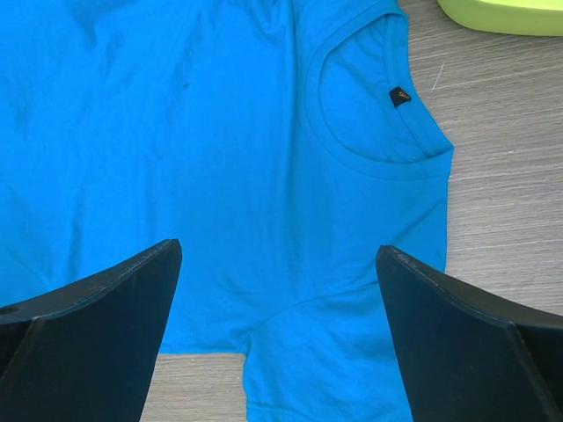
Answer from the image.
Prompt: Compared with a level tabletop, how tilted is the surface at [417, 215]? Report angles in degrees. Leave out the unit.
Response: 3

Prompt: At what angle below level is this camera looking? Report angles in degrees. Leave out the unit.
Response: 78

